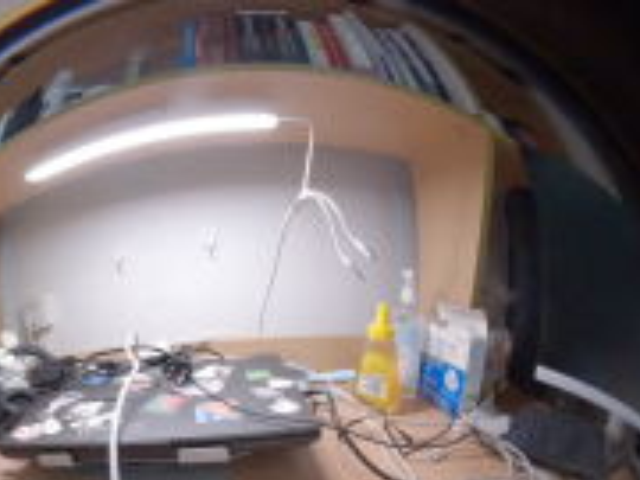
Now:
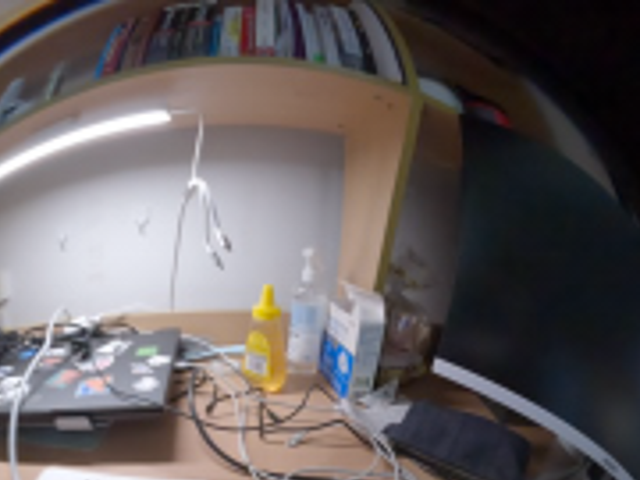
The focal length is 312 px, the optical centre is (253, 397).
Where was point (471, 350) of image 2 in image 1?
[562, 355]
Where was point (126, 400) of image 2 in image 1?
[272, 423]
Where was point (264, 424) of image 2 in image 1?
[401, 446]
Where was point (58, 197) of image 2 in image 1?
[113, 214]
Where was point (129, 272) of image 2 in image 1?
[198, 298]
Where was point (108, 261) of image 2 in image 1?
[173, 286]
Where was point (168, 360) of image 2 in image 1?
[291, 383]
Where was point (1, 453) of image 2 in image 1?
out of view
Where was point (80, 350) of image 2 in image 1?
[179, 372]
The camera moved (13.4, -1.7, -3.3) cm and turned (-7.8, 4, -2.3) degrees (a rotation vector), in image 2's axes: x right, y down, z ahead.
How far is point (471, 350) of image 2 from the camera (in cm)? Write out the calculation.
In image 1: (562, 355)
Lens distortion: too large to triangulate
Depth by eye ≈ 28.1 cm
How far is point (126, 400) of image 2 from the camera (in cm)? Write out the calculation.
In image 1: (272, 423)
Lens distortion: too large to triangulate
Depth by eye ≈ 31.5 cm
